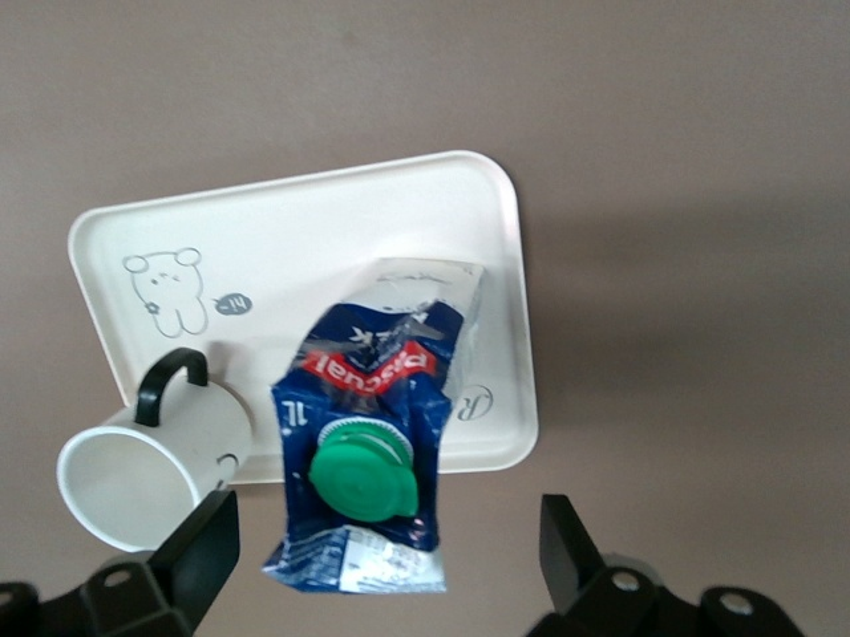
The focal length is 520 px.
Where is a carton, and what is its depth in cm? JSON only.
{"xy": [359, 438], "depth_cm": 15.5}
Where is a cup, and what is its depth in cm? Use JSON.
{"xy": [153, 465], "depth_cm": 36.5}
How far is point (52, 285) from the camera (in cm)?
37.5
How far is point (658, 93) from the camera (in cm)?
28.7
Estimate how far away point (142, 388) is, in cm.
30.8
